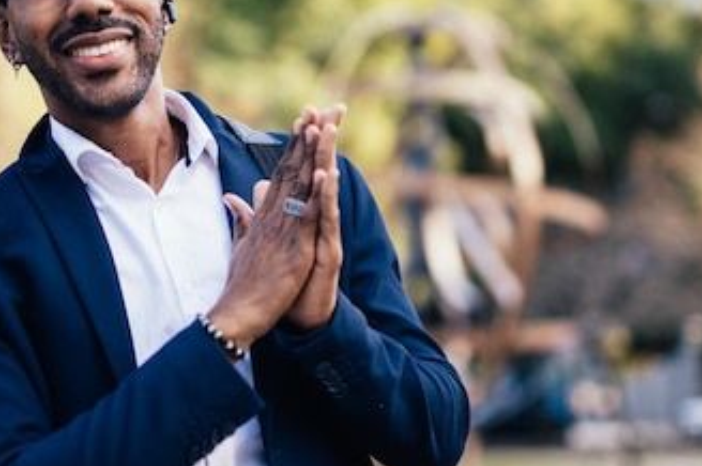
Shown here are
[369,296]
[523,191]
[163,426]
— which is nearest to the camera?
[163,426]

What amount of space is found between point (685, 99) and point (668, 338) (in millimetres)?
6548

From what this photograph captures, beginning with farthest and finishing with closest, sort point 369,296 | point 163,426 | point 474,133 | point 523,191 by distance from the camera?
point 474,133
point 523,191
point 369,296
point 163,426

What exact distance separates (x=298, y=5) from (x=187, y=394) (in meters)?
31.3

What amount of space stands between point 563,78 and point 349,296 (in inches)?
1546

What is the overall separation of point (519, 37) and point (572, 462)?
13040mm

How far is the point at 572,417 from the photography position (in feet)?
148

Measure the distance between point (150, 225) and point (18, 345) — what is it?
274 mm

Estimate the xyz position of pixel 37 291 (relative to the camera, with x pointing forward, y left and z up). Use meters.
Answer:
(2.07, 0.44, -0.08)

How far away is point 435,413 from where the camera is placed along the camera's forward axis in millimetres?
2120

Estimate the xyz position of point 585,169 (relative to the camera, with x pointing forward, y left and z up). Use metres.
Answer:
(40.38, -6.28, 1.70)

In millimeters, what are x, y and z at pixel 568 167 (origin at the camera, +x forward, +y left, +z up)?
(41109, -5931, 1791)

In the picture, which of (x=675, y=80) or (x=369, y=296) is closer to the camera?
(x=369, y=296)

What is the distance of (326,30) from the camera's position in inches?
1281

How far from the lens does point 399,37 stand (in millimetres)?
33530

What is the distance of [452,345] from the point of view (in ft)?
65.4

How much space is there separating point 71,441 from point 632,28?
142 ft

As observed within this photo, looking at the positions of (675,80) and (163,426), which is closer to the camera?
(163,426)

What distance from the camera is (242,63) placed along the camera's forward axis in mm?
30282

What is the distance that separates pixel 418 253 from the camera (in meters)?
25.6

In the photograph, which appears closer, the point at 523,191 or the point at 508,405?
the point at 523,191

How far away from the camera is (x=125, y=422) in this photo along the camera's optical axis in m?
1.90

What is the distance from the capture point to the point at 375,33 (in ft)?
95.8
